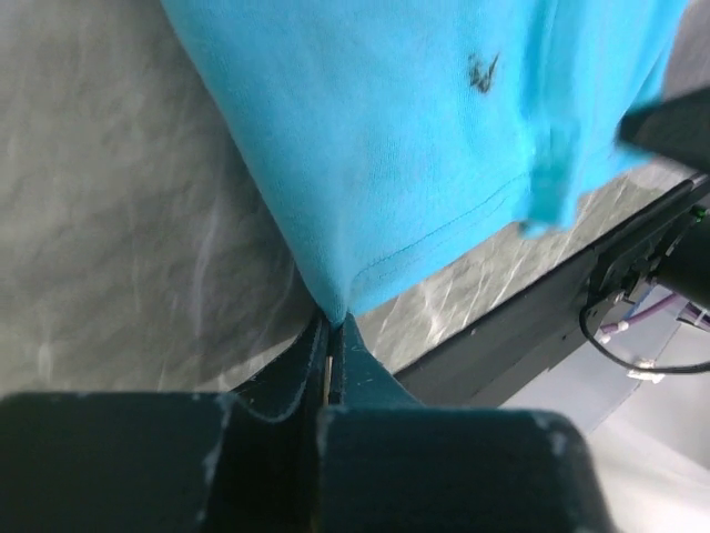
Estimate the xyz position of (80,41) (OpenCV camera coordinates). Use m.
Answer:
(-0.048, -0.040, 0.075)

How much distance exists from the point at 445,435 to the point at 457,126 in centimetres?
12.1

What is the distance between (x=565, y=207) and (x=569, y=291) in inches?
5.09

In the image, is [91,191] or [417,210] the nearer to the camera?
[91,191]

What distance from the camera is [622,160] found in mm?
210

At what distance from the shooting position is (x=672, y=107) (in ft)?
0.600

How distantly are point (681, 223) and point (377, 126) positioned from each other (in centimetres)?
30.8

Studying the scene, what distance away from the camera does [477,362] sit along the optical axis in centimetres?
25.6

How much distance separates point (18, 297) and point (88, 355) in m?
0.024

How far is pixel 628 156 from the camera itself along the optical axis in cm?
21.1

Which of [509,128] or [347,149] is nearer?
[347,149]

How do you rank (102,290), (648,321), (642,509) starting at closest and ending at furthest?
(102,290) < (648,321) < (642,509)

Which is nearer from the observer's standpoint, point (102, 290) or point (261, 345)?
point (102, 290)

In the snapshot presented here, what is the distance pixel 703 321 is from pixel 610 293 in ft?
1.343

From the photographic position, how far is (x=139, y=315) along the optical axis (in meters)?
0.111

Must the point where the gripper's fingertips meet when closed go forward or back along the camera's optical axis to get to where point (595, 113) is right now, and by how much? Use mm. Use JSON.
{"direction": "forward", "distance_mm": 19}

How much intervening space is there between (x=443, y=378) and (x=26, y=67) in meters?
0.219

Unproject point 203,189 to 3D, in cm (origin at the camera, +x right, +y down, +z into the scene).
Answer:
(-3.6, -1.9, 10.3)

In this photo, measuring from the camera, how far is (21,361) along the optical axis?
99mm

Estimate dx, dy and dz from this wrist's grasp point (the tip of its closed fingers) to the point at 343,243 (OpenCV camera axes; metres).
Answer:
(0.003, -0.025, -0.020)

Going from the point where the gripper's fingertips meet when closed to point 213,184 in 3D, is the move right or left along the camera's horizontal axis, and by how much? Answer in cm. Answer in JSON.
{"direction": "left", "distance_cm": 2.8}

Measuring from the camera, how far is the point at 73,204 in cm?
8.8

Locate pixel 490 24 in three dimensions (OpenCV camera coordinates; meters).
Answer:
(0.039, -0.070, 0.123)

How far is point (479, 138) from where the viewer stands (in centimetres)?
14.4

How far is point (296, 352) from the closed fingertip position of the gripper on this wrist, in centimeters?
4.6

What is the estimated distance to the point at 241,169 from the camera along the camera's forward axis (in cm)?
10.6

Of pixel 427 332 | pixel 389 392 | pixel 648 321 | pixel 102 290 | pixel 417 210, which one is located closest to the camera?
pixel 389 392
